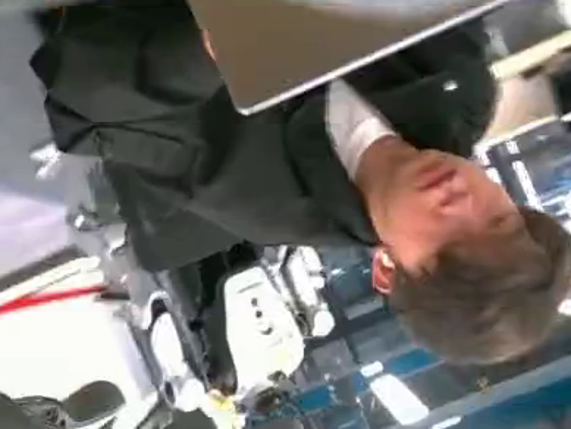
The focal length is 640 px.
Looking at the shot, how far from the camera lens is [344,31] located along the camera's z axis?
11.64 inches

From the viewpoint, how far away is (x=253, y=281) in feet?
6.635

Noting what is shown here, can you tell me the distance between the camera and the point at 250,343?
1.990 metres

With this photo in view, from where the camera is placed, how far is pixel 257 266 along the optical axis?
6.817 ft

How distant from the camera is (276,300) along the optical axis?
6.734 feet

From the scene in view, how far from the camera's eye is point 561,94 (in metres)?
3.167
